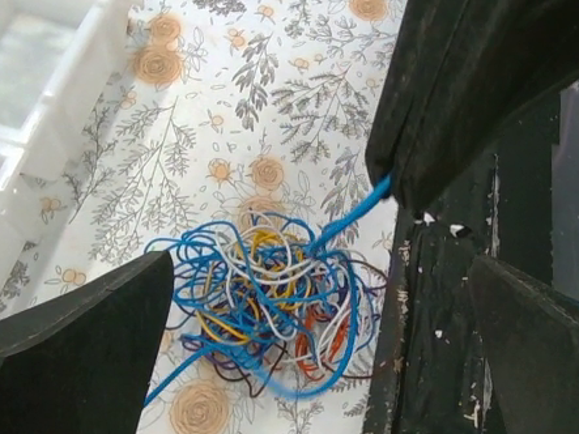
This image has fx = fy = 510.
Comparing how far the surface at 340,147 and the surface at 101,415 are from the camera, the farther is the surface at 340,147.
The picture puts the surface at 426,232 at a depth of 430 mm.
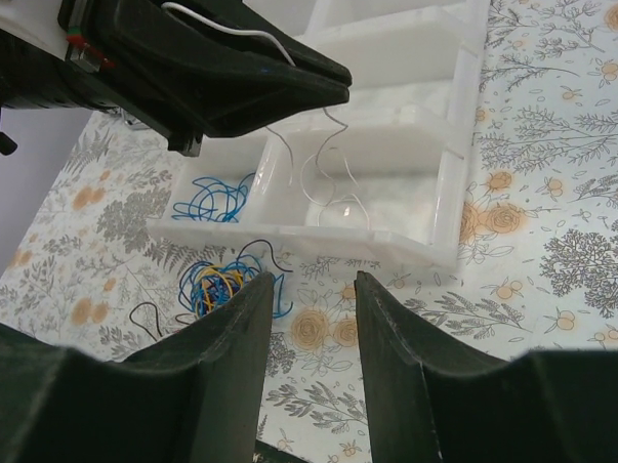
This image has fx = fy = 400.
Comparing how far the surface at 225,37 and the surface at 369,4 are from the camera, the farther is the surface at 369,4.
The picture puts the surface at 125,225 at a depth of 598 mm.
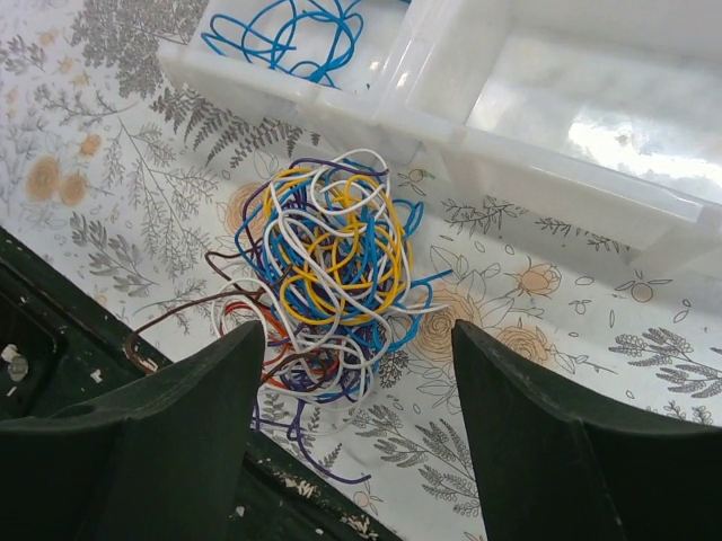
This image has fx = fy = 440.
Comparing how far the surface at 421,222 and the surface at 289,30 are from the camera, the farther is the surface at 289,30.
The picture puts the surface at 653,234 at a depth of 167 mm.
